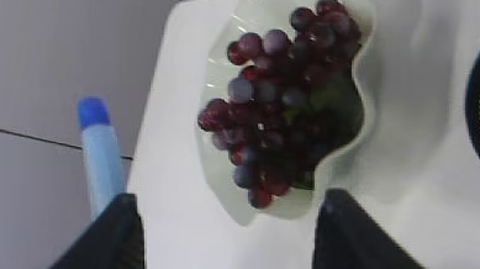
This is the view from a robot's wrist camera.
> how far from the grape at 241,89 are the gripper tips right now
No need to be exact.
30 centimeters
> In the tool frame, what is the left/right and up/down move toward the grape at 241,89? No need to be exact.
right by 2 centimeters; down by 11 centimeters
